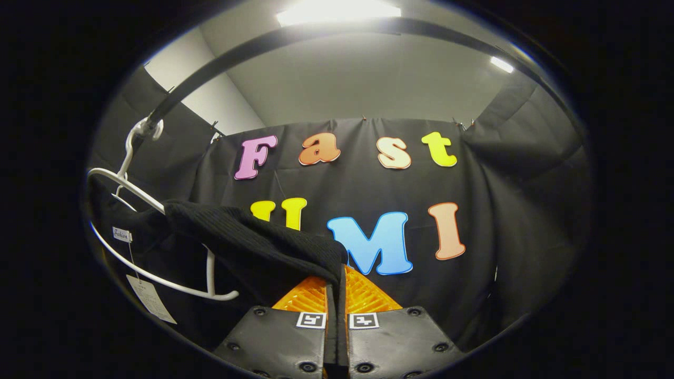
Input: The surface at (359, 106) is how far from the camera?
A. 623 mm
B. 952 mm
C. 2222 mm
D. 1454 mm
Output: C.
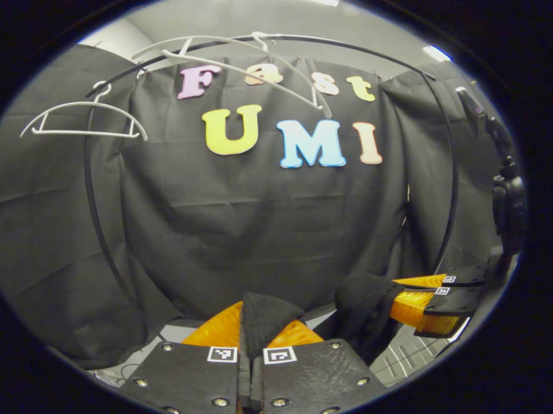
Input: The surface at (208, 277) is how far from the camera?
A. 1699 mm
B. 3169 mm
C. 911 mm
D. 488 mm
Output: C.
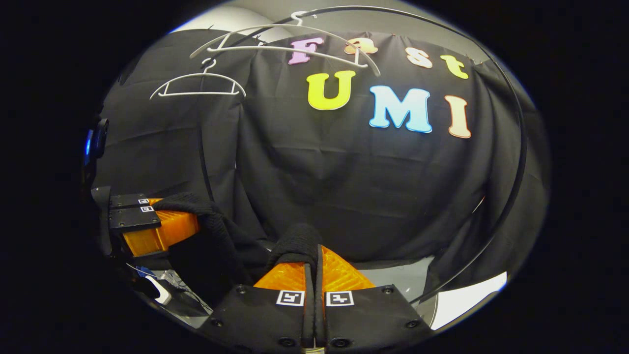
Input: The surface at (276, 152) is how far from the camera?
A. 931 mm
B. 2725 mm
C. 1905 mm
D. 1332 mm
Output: A.
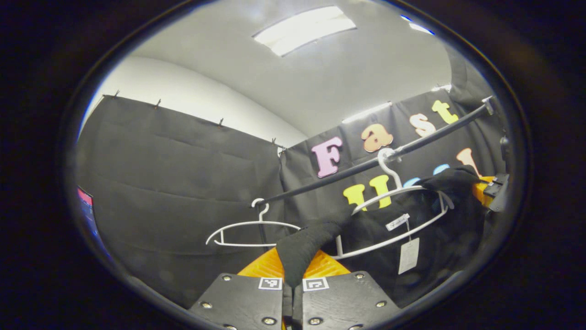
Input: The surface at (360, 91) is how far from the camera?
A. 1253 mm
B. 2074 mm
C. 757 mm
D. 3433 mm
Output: B.
